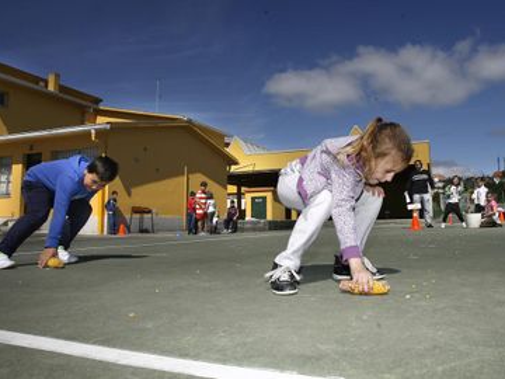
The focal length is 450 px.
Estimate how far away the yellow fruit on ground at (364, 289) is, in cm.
276.2
